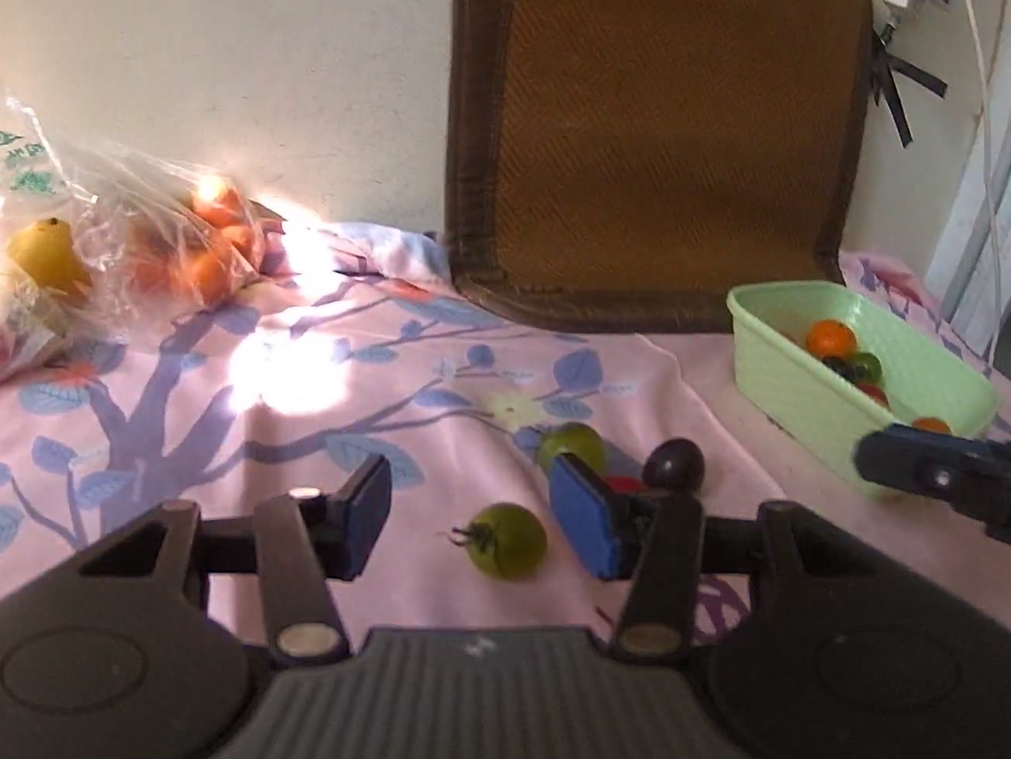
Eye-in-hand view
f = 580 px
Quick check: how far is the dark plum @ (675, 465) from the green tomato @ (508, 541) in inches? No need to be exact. 3 in
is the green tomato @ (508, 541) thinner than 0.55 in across no
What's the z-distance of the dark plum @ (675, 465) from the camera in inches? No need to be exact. 9 in
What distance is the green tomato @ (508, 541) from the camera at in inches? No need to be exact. 7 in
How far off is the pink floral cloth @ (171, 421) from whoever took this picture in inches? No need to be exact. 9 in
